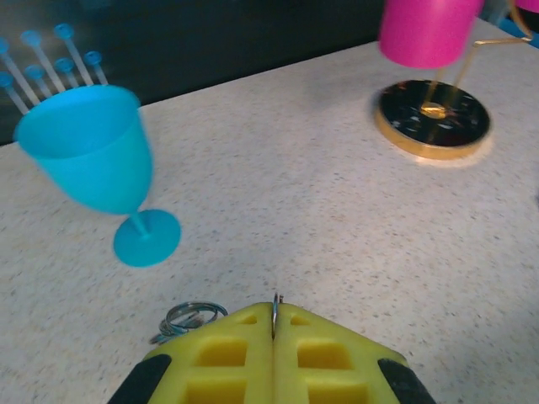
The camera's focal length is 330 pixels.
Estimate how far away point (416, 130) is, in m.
0.437
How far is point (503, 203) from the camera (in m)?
0.388
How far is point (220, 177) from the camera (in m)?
0.420
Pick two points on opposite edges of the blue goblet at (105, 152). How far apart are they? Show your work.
Physical span ~ 18.1 cm
Edges: (55, 95), (179, 237)
Apparent span = sqrt((179 - 55)**2 + (237 - 95)**2) = 189 px
